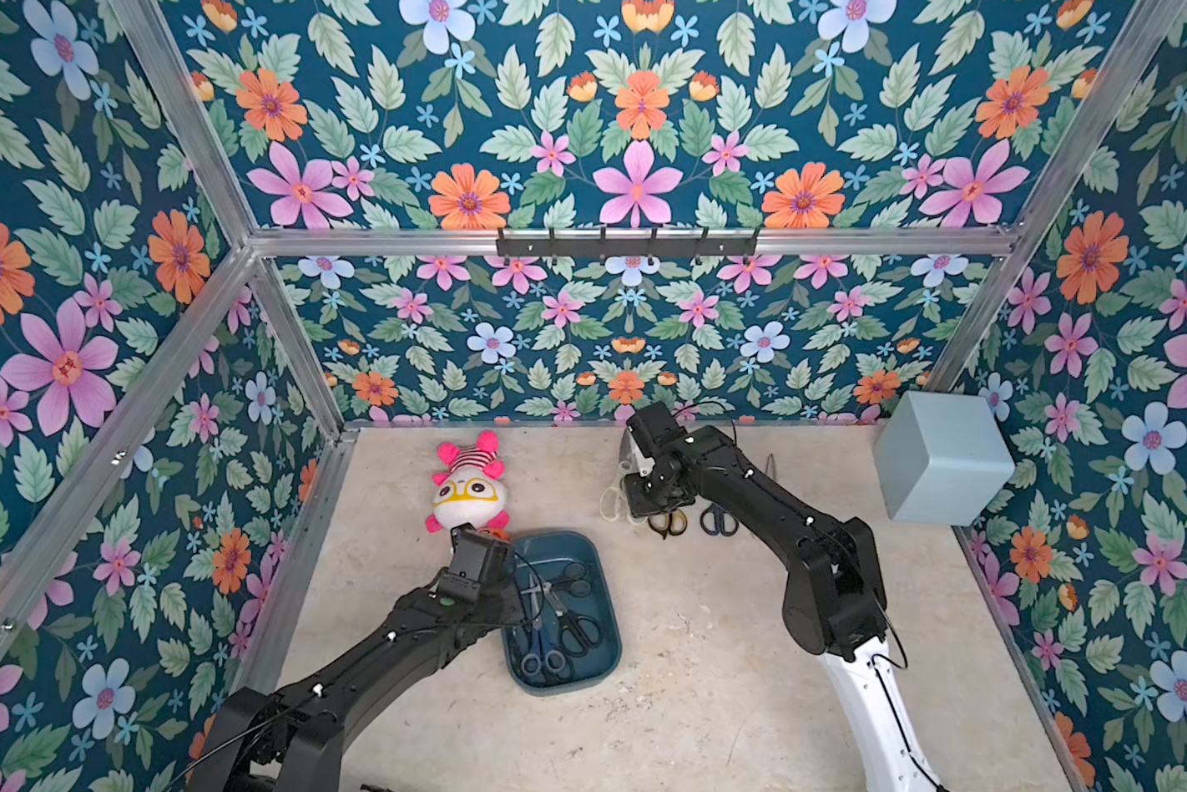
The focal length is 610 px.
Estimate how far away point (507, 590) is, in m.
0.817
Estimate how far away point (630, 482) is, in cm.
93.1
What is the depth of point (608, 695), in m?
0.889
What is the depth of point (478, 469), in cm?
108.5
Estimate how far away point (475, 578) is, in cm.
69.6
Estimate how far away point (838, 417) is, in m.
1.266
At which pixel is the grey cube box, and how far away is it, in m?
(941, 458), 0.967 m
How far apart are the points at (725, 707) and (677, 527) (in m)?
0.315
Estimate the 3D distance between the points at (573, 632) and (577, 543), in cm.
13.6
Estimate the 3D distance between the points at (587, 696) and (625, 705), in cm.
5.7
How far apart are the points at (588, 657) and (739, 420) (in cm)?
61.0
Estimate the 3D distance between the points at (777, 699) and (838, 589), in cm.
34.0
